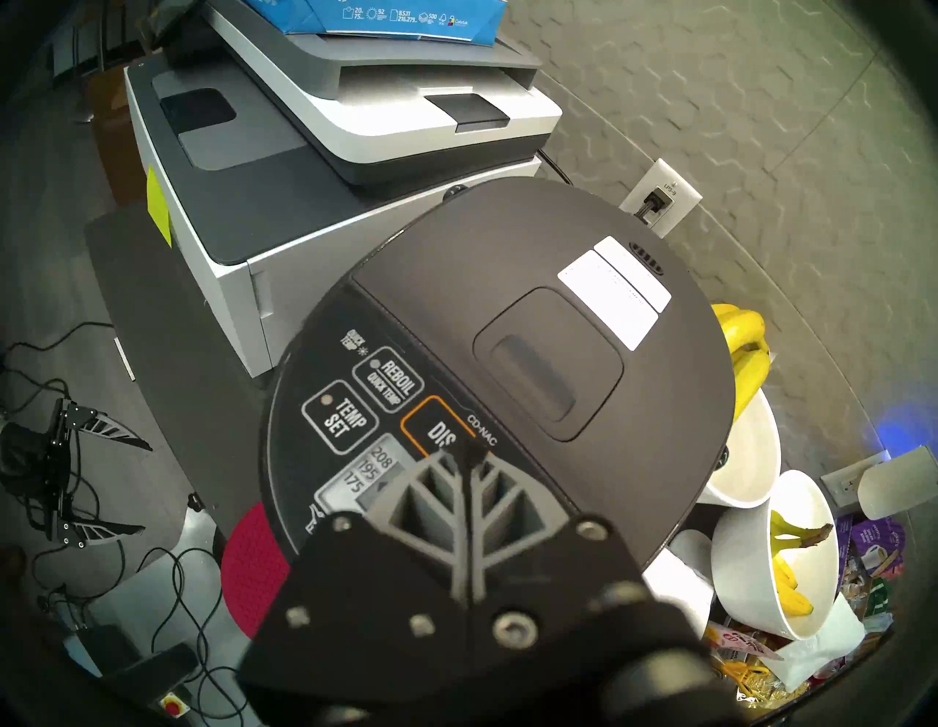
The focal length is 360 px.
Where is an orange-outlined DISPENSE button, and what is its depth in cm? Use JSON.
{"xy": [431, 425], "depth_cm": 12.5}
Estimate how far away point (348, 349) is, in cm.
13.1
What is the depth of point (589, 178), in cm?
49.4
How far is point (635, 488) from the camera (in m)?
0.140
